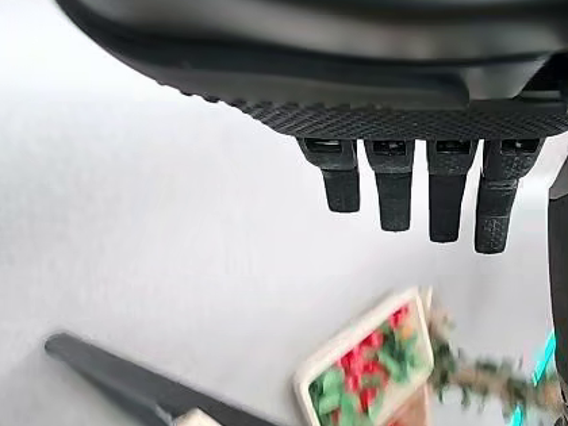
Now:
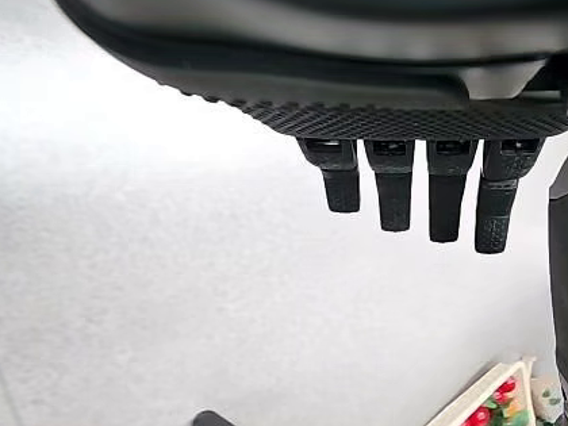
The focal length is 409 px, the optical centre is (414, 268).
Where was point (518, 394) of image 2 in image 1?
[412, 318]
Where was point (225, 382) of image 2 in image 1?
[76, 305]
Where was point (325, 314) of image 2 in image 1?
[187, 242]
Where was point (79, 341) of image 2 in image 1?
out of view
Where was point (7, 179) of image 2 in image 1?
out of view
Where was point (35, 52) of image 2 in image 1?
out of view
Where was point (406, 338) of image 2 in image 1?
[287, 268]
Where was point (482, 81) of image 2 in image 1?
on the gripper
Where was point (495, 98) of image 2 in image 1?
on the gripper
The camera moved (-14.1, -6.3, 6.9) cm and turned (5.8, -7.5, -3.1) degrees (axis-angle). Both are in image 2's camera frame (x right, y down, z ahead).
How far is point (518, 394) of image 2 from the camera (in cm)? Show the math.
Same point in image 1: (412, 318)
Lens distortion: small
Without the rotation = (412, 318) rotated by (-5.8, 7.5, 3.1) degrees = (462, 363)
Parallax in x = 462 − 518 = -56 px
Pixels from centre = 462 − 414 = 48 px
Depth = (focal length × move right − pixels from centre × move ahead) / parallax = (409 × (-14.1) − 48 × 6.9) / (-56) = (-5766.9 − 331.2) / (-56) = -6098.1 / (-56) = 108.9 cm
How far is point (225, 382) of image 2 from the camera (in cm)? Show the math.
Same point in image 1: (76, 305)
Lens distortion: small
Without the rotation = (76, 305) rotated by (-5.8, 7.5, 3.1) degrees = (152, 326)
Parallax in x = 152 − 225 = -73 px
Pixels from centre = 152 − 414 = -262 px
Depth = (focal length × move right − pixels from centre × move ahead) / parallax = (409 × (-14.1) − (-262) × 6.9) / (-73) = (-5766.9 − (-1807.8)) / (-73) = -3959.1 / (-73) = 54.2 cm
